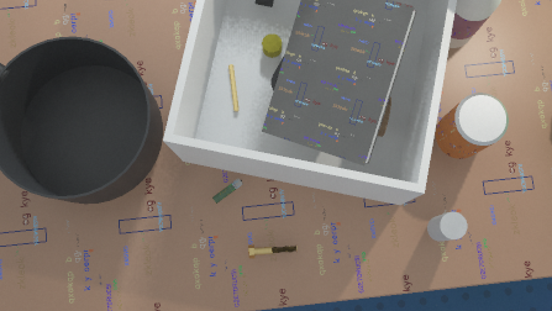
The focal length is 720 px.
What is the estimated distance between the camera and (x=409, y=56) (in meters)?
1.00

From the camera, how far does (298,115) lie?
2.794 ft

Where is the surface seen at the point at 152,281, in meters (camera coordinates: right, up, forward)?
(-0.162, -0.166, 0.959)

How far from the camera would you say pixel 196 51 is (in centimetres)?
85.7

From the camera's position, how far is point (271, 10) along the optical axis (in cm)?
101.0

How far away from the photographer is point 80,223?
38.24 inches

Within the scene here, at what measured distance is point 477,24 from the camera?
2.958 ft

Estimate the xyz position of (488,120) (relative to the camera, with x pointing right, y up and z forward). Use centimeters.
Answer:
(25.8, 4.3, 86.3)

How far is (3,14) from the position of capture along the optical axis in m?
1.01

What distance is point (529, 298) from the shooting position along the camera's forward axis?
1.74 meters

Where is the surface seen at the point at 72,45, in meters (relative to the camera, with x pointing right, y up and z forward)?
(-0.256, 0.140, 0.912)

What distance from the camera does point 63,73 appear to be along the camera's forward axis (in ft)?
3.27
